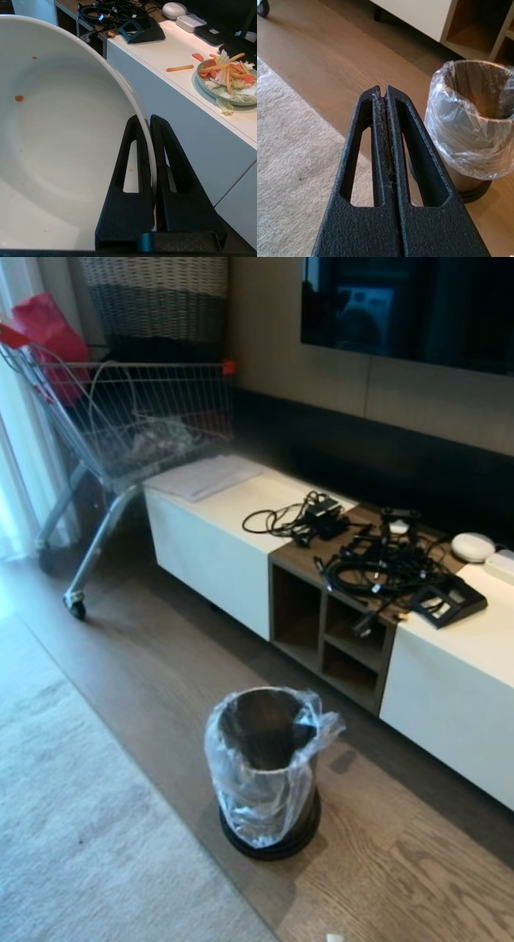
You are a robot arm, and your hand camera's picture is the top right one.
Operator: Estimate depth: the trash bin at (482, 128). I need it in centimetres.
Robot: around 73.7 centimetres
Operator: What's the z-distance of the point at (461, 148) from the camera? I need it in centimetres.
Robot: around 77.7 centimetres
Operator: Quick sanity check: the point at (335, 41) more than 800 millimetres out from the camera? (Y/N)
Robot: Y
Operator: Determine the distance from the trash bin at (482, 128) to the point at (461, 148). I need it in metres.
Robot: around 0.067 metres
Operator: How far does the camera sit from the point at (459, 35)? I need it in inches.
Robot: around 48.4 inches
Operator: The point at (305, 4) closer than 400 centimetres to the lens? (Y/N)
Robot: Y
